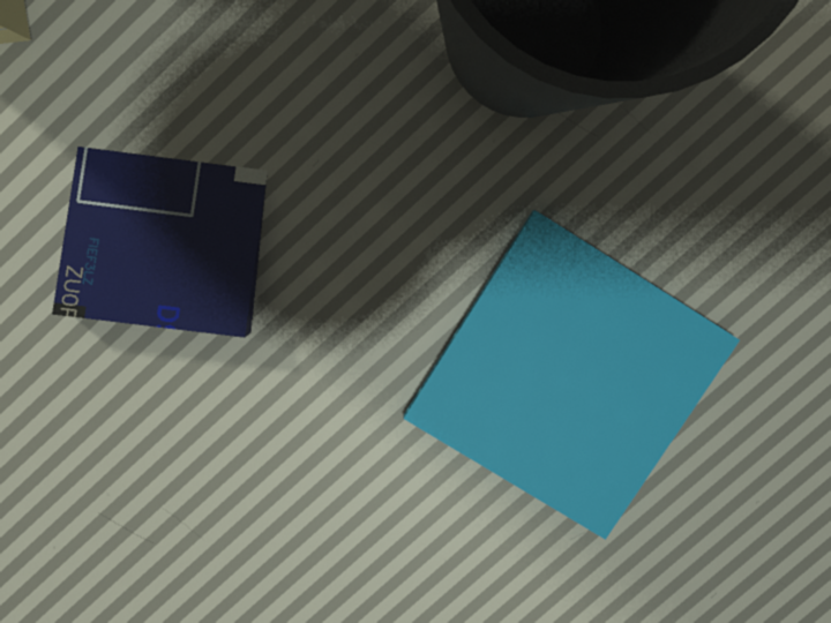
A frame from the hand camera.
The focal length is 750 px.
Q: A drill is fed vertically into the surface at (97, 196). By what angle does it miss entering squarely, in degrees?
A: 11°
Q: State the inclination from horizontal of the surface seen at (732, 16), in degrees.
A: 84°
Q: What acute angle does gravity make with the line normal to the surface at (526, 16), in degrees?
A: 0°
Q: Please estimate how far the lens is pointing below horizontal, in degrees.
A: 83°
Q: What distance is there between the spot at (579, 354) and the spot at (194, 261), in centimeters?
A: 12.8 cm
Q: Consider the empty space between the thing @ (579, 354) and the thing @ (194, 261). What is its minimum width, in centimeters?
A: 5.8 cm
